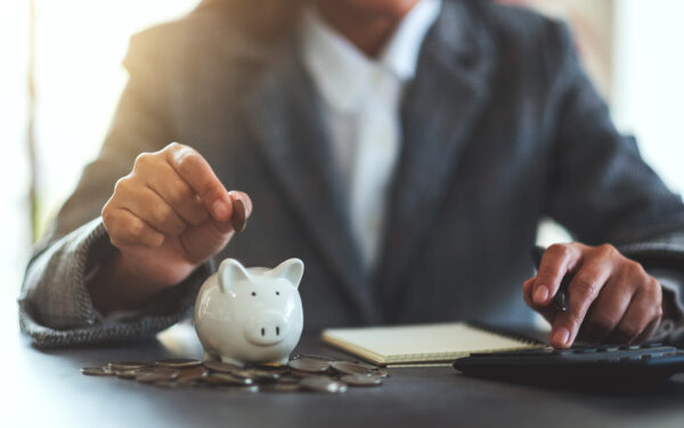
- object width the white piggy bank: 8.6 cm
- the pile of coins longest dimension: 22.1 cm
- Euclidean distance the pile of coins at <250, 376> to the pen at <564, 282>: 28.4 cm
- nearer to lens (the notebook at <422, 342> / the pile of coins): the pile of coins
